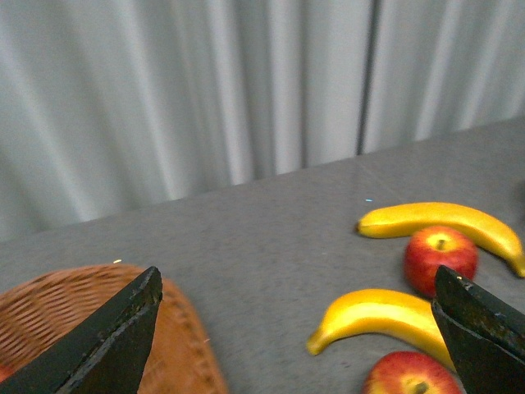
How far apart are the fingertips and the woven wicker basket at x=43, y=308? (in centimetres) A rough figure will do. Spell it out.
thirty-two centimetres
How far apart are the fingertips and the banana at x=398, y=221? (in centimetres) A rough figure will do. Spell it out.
thirty-five centimetres
